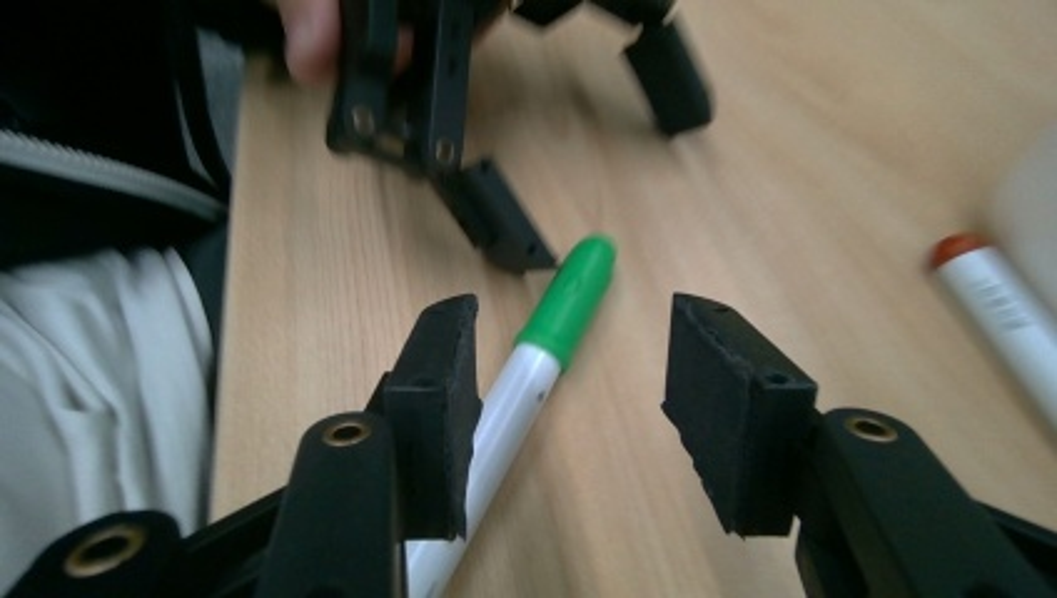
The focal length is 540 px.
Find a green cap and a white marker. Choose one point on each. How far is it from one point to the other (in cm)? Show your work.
Green cap: pixel (567, 307), depth ≈ 15.8 cm
White marker: pixel (1015, 320), depth ≈ 15.9 cm
Offset in the image plane ≈ 13.3 cm
Depth offset = 15.9 - 15.8 = 0.1 cm
Distance = √(offset in the image plane² + depth offset²) = √(13.3² + 0.1²) = 13.3 cm
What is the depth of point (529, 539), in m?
0.136
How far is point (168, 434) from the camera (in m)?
0.186
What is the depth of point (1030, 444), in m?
0.153
